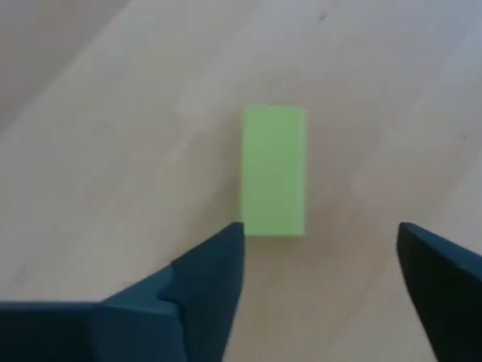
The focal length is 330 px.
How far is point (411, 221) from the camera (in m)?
0.179
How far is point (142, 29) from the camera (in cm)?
16.0
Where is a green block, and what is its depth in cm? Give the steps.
Position in the image: (274, 140)
Opposite edges: (242, 170), (304, 170)
Span in pixels = 304 − 242 = 62 px
Actual span ≈ 3.1 cm
Distance = focal length × actual span ÷ span in pixels = 330 × 3.1 ÷ 62 = 16.5 cm
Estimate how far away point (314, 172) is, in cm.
17.2
